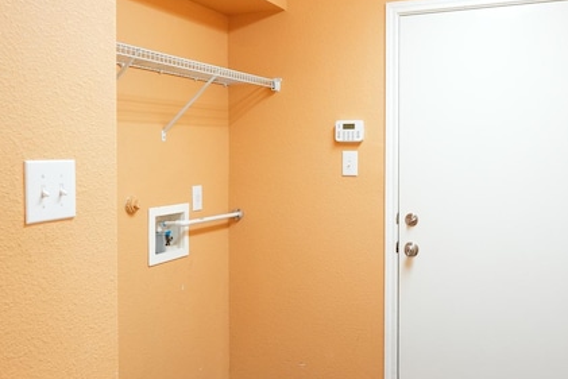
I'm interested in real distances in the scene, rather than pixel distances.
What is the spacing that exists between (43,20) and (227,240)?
1.99 metres

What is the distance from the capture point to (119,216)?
2137 mm

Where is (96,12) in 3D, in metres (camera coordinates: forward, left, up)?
(1.08, 0.38, 0.36)

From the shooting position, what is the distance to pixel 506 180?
226 cm

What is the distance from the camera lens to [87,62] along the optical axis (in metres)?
1.07

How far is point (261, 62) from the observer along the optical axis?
2745mm

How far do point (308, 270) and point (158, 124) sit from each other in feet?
3.40

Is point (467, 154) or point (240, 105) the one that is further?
point (240, 105)

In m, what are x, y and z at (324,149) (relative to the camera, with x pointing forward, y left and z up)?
(2.62, -0.21, 0.20)

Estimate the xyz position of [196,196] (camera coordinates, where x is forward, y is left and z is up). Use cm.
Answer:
(260, 42, -3)

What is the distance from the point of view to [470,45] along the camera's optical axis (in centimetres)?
229

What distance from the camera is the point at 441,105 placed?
2.35 metres

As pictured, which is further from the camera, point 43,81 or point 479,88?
point 479,88

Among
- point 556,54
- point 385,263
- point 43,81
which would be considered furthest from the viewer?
point 385,263

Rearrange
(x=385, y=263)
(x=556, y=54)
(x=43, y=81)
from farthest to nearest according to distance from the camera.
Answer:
(x=385, y=263) > (x=556, y=54) > (x=43, y=81)

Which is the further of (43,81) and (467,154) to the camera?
(467,154)

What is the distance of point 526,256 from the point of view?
224cm

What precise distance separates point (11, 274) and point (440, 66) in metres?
1.97

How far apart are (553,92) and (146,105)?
1735 millimetres

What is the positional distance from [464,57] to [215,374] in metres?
2.03

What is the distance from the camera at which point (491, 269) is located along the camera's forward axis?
90.8 inches

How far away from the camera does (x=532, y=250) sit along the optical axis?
2.23 meters

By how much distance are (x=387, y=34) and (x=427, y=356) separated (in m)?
1.54
